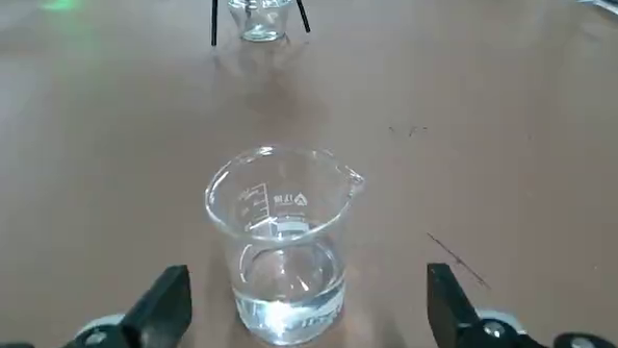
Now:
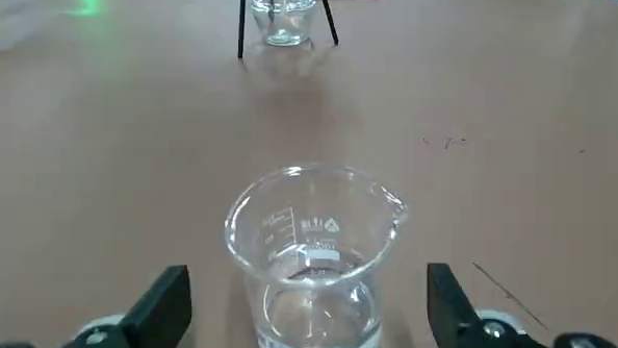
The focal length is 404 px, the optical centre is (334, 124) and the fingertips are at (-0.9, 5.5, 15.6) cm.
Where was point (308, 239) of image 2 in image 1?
[280, 213]
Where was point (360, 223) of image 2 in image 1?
[325, 197]
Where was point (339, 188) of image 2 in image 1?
[306, 166]
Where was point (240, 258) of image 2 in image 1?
[219, 221]
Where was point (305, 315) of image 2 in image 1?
[277, 274]
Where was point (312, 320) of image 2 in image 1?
[283, 281]
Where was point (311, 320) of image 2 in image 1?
[282, 281]
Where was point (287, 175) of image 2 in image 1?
[260, 154]
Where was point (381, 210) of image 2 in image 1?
[342, 184]
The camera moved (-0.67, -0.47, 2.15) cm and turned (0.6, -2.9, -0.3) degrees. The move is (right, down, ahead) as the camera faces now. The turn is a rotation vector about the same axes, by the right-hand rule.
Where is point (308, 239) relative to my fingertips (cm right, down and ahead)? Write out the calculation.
In image 1: (280, 213)
Lens distortion: small, but the point shifts too little to triangulate reliably
Depth: about 18.1 cm
Right of the camera = (x - centre x) * depth / focal length = (308 - 334) * 18.1 / 404 = -1.2 cm
Down from the camera = (y - centre y) * depth / focal length = (239 - 124) * 18.1 / 404 = 5.2 cm
From the fingertips = (right, down, depth) - fingertips = (-1.2, 5.2, 18.1) - (-0.9, 5.5, 15.6) = (-0.3, -0.3, 2.5) cm
Between the fingers? no
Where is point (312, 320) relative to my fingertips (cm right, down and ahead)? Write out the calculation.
In image 1: (283, 281)
Lens distortion: small
With the camera's turn undone = (283, 281) rotated by (-0.6, 2.9, 0.3) degrees = (303, 285)
Shift in y = 285 - 320 = -35 px
Pixels from centre = 285 - 124 = 161 px
Depth = (focal length * move down - pixels from centre * move ahead) / shift = (404 * (-0.47) - 161 * 2.15) / (-35) = (-189.88 - 346.15) / (-35) = -536.03 / (-35) = 15.3 cm
Right of the camera = (x - centre x) * depth / focal length = (312 - 334) * 15.3 / 404 = -0.8 cm
Down from the camera = (y - centre y) * depth / focal length = (320 - 124) * 15.3 / 404 = 7.4 cm
From the fingertips = (right, down, depth) - fingertips = (-0.8, 7.4, 15.3) - (-0.9, 5.5, 15.6) = (0.1, 1.9, -0.3) cm
Between the fingers? no
